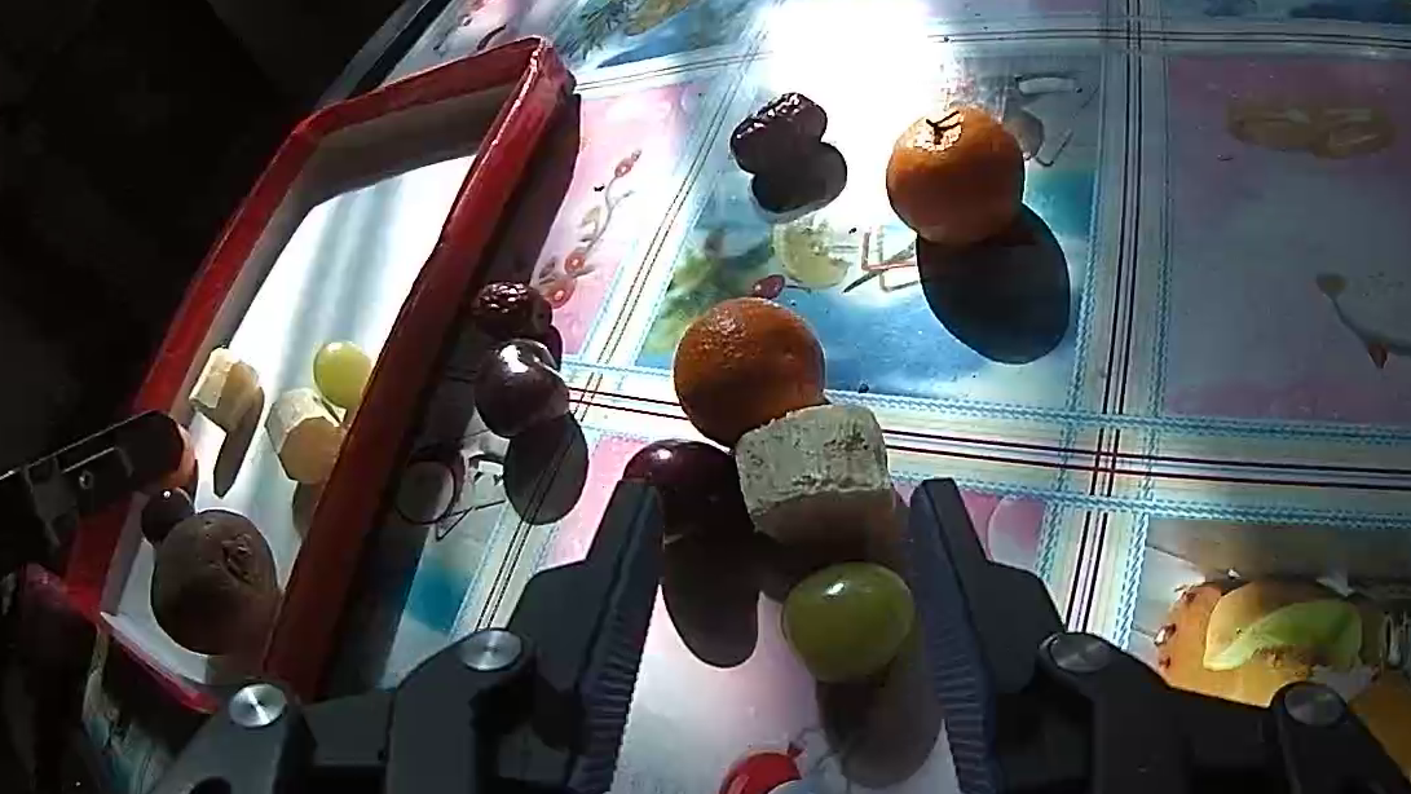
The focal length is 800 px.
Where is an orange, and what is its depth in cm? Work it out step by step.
Pixel: (749, 358)
Endpoints: (676, 396), (812, 333)
Span in the image = √((812 − 676)² + (396 − 333)²) = 150 px
Real span ≈ 3.4 cm
Distance = focal length × real span / span in the image = 800 × 3.4 / 150 = 18.1 cm
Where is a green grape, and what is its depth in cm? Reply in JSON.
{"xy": [850, 616], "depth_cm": 14.3}
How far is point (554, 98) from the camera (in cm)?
32.0
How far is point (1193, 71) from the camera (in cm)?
21.6
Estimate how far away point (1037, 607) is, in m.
0.087
